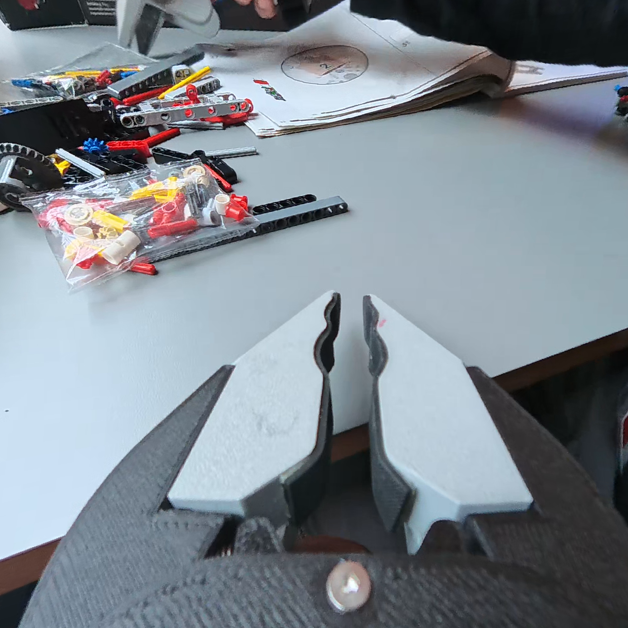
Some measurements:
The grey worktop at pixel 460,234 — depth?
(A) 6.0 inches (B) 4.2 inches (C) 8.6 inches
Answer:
C
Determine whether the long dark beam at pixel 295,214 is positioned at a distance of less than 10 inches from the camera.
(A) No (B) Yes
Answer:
B
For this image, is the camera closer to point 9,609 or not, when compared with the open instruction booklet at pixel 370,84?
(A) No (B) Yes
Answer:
A
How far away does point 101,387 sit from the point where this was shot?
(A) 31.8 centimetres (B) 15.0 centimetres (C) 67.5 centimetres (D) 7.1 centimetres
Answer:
B
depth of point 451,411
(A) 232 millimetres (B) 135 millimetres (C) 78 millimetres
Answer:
C
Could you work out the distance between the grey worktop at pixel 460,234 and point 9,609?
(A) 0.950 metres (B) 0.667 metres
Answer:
B
